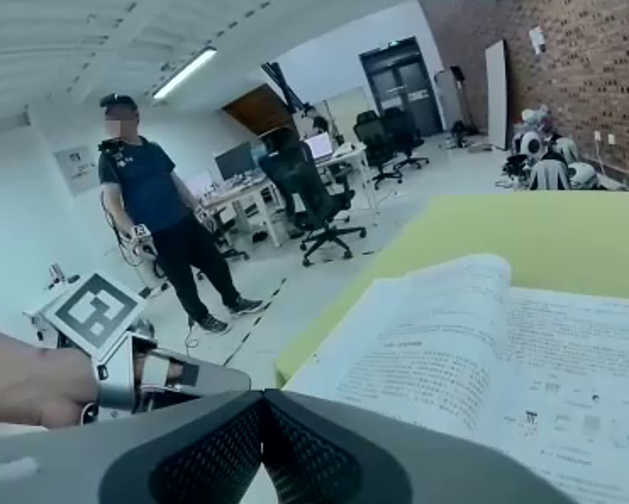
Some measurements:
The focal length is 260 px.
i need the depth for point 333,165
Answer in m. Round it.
approximately 2.53 m
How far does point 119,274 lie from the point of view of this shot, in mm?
approximately 2645 mm
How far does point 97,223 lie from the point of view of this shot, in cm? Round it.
approximately 246 cm
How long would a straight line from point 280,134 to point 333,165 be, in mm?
approximately 799 mm
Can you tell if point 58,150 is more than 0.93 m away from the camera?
yes
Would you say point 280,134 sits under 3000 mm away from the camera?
yes
